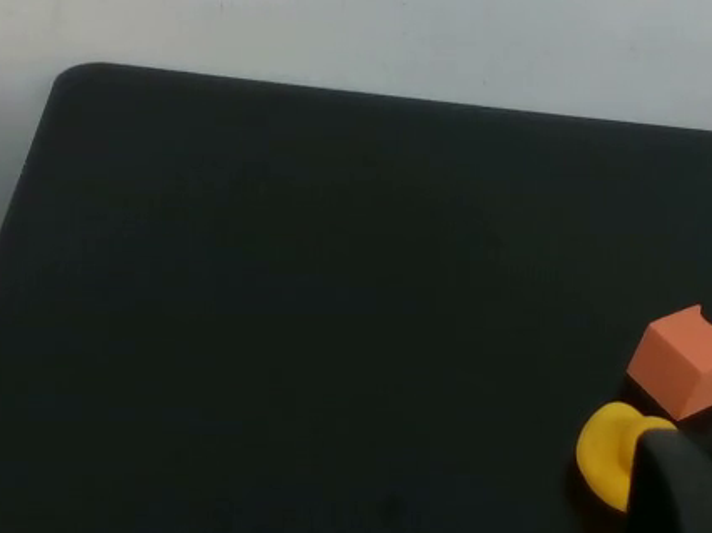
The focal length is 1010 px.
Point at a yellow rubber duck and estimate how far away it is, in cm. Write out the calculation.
Location: (610, 435)
Endpoints: (592, 489), (638, 412)
Size in pixels = √((638 - 592)² + (489 - 412)²) = 90 px
Physical size ≈ 4.3 cm
Depth = focal length × physical size / size in pixels = 1010 × 4.3 / 90 = 48.3 cm
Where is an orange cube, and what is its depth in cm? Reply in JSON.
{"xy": [687, 363], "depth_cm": 50.5}
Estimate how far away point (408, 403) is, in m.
0.505
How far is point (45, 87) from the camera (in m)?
0.735
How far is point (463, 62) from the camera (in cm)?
71.9
